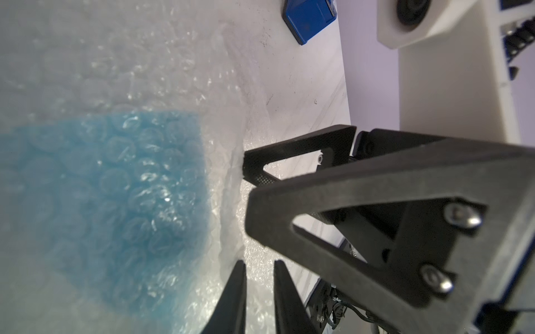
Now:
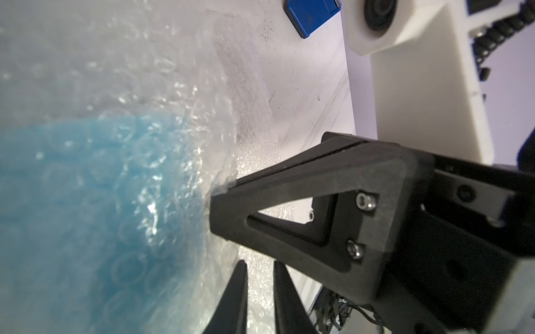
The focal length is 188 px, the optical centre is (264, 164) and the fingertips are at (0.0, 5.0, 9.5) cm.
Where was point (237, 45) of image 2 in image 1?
[237, 51]
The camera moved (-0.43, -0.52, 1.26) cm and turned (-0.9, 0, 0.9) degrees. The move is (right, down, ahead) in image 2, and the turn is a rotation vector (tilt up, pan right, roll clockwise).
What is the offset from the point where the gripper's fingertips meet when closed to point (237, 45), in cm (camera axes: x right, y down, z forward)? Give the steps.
Same point in image 1: (237, 51)
Lens distortion: small
Without the rotation = (237, 51) rotated by (0.9, 0, -0.9) degrees = (235, 47)
Parallax in x = 235 − 237 = -2 px, too small to triangulate
Depth by eye ≈ 20.8 cm
Right of the camera ≈ -2.9 cm
Down from the camera ≈ -12.4 cm
From the fingertips = (right, down, depth) − fingertips = (-2.9, -12.4, 20.8) − (0.0, 5.0, 9.5) = (-2.9, -17.4, 11.3) cm
Between the fingers? no
